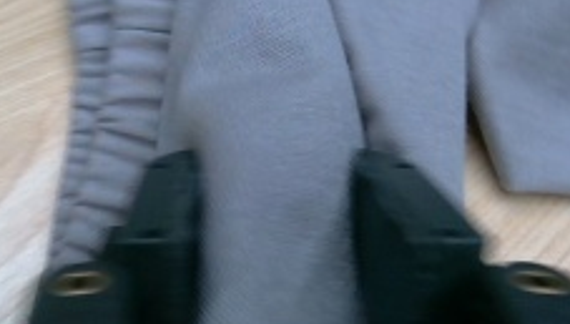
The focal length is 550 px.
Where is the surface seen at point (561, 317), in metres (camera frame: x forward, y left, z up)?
(0.069, -0.034, -0.020)

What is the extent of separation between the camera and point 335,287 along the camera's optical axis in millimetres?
98

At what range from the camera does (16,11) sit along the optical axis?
16.4 cm

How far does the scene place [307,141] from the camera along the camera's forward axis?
0.109 meters

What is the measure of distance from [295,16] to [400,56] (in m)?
0.030

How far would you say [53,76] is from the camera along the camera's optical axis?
15.3cm

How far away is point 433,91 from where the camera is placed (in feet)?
0.452

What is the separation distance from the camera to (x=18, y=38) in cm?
15.8

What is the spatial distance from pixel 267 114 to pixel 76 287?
5.3 cm

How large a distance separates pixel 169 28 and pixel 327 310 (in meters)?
0.087

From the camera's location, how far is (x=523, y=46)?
16.0 cm

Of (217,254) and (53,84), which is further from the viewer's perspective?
(53,84)

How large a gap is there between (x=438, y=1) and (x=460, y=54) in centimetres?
1.7

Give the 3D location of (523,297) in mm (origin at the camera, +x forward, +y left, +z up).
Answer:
(73, -31, -18)

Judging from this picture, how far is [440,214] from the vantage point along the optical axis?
0.086 m

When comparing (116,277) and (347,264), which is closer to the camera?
(116,277)

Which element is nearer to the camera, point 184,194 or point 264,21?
point 184,194
